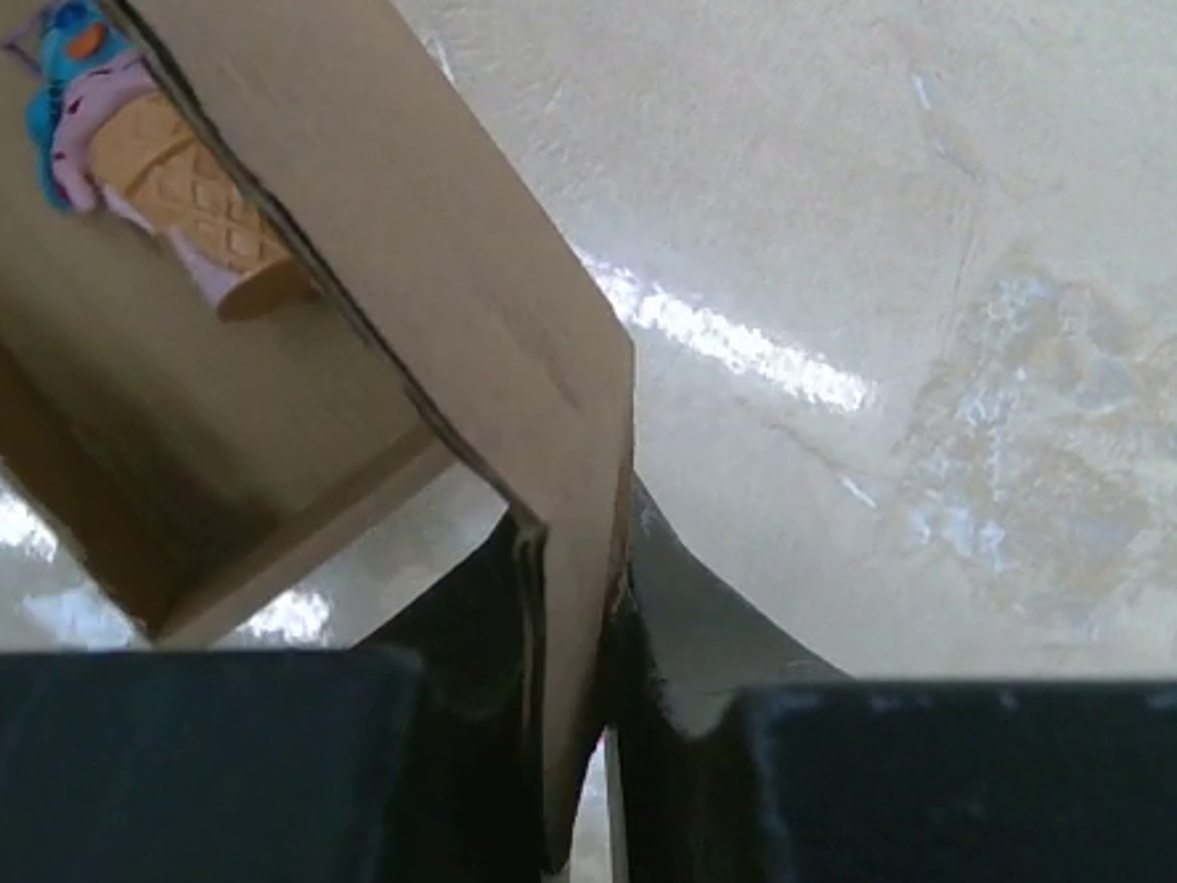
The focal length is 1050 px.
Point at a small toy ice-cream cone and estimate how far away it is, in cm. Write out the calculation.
Location: (155, 168)
Endpoints: (108, 115), (267, 310)
Apparent size = √((267 - 108)² + (310 - 115)²) = 252 px
True size ≈ 4.6 cm
Distance from the camera = focal length × true size / apparent size = 1050 × 4.6 / 252 = 19.2 cm
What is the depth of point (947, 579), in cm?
26.0
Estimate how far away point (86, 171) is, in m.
0.191
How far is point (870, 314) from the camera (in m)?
0.255
